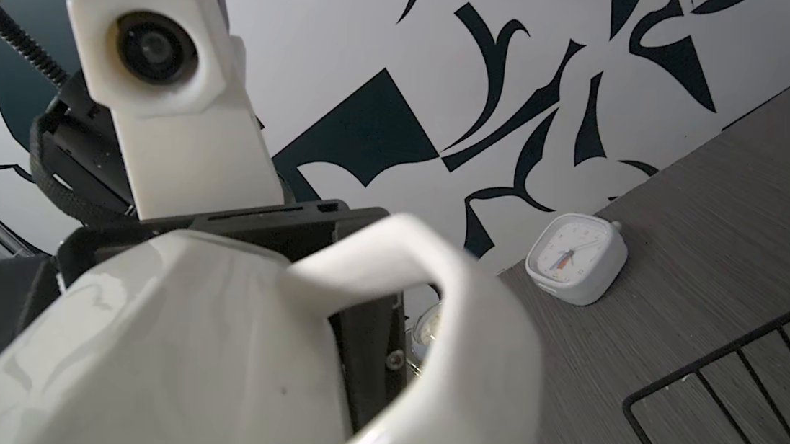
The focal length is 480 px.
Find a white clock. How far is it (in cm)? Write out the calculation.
Position in the image: (579, 255)
Endpoints: (552, 294), (603, 219)
Apparent span = √((603 - 552)² + (294 - 219)²) = 91 px
True span ≈ 9.7 cm
Depth = focal length · true span / apparent span = 480 · 9.7 / 91 = 51.2 cm
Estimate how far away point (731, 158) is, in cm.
54.5
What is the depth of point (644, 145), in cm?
66.3
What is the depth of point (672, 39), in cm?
60.2
